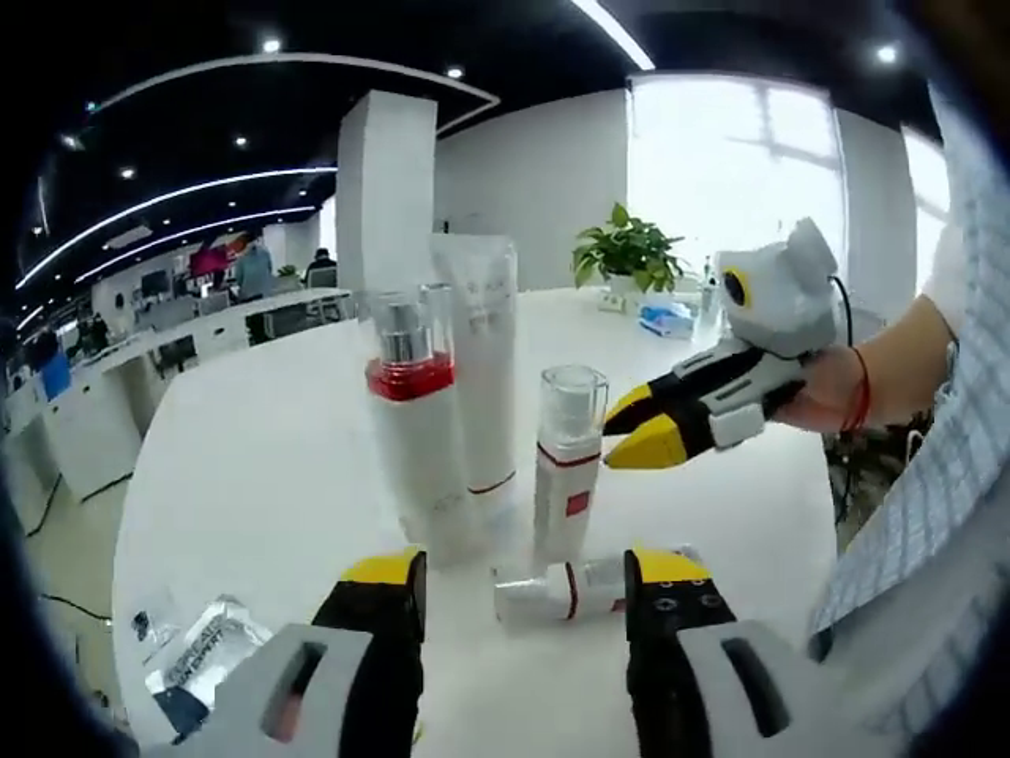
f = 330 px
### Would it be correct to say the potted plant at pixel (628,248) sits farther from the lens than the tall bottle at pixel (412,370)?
yes

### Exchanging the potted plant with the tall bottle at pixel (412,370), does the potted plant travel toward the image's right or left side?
left

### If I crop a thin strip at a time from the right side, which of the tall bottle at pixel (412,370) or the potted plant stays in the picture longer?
the tall bottle

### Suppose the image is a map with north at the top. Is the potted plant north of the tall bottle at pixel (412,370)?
yes

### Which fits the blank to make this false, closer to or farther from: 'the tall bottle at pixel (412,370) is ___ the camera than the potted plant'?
farther from

